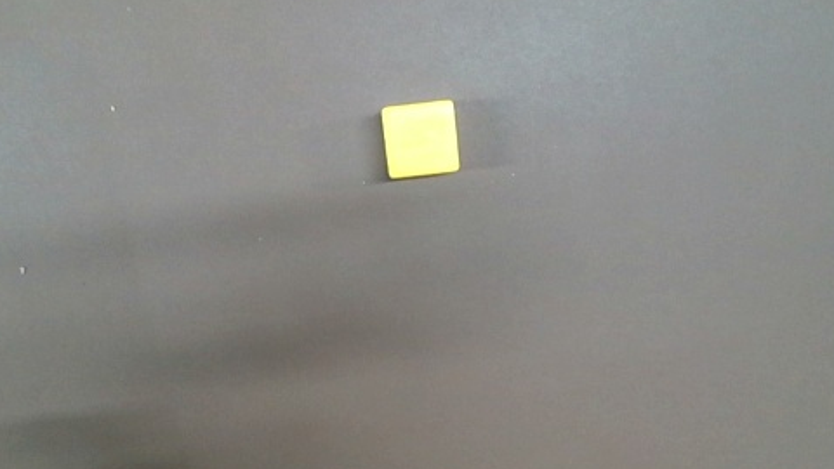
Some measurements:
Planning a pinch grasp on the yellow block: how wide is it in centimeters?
roughly 4.9 cm
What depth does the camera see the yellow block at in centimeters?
roughly 47.3 cm
